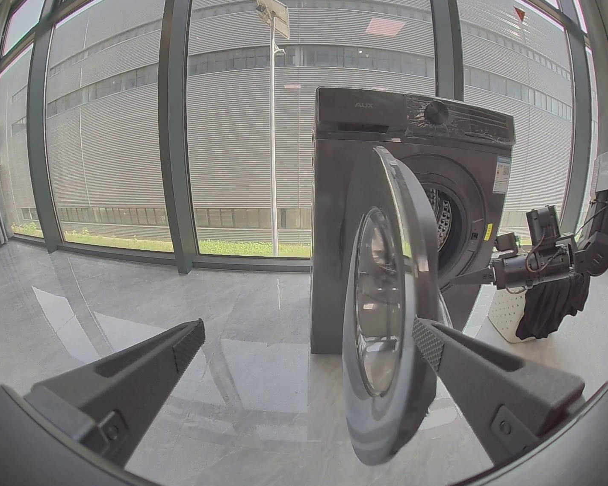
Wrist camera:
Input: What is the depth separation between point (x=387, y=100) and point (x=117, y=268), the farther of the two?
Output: 805 mm.
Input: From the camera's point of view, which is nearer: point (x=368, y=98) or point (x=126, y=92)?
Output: Point (x=368, y=98).
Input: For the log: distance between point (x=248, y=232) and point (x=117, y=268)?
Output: 952 mm.
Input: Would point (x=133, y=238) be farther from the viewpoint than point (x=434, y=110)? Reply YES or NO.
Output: YES.
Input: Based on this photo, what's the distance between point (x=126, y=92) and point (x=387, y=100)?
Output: 1496 mm.
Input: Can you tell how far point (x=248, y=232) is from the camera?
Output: 1286 mm.
